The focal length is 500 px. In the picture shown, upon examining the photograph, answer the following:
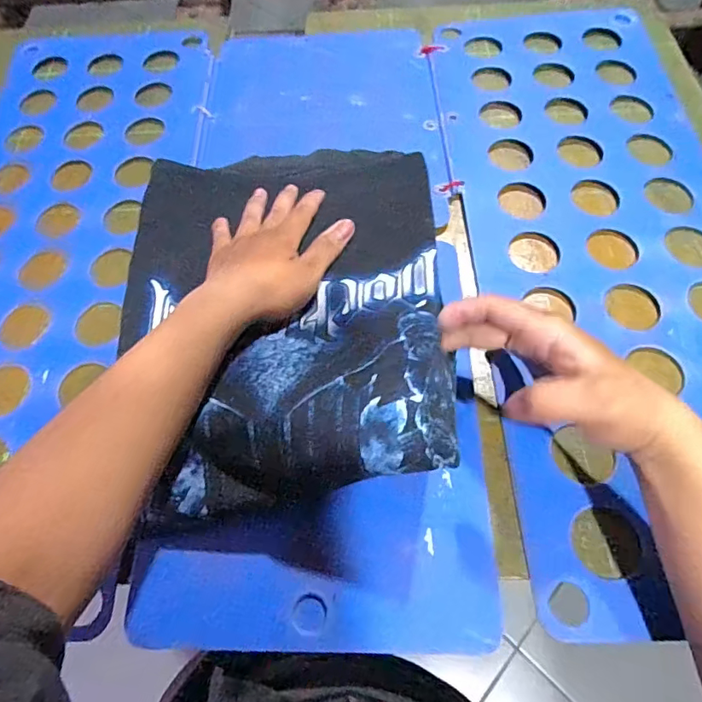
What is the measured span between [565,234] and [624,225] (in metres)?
0.05

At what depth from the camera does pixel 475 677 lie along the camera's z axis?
103.8 cm

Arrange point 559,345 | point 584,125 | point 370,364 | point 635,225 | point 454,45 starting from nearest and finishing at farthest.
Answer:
point 559,345, point 370,364, point 635,225, point 584,125, point 454,45

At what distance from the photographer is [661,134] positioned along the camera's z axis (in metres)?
0.45

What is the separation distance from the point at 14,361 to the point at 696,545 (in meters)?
0.45

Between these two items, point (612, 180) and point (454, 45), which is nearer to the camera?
point (612, 180)

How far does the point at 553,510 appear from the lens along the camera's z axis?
1.066ft

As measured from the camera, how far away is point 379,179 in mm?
400

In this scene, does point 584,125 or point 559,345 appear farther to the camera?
point 584,125

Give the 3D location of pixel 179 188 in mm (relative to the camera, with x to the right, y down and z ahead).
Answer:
(-140, -132, 392)

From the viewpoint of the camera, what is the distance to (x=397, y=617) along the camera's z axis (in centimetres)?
30.4

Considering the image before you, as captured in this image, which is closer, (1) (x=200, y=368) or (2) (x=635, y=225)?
(1) (x=200, y=368)

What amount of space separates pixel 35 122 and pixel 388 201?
1.248ft

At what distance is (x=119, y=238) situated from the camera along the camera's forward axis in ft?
1.42

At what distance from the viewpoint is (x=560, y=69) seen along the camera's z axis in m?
0.49

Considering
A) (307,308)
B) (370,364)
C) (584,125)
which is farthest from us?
(584,125)

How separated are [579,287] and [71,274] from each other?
416 millimetres

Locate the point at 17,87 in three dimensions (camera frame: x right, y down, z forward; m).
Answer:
(-0.357, -0.282, 0.504)

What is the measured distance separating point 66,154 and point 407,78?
345 mm

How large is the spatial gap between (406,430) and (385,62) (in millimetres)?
427

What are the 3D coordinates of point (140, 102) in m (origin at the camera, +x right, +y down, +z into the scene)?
(-0.216, -0.254, 0.487)

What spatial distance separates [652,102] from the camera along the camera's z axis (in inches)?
18.47

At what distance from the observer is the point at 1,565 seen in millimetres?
212
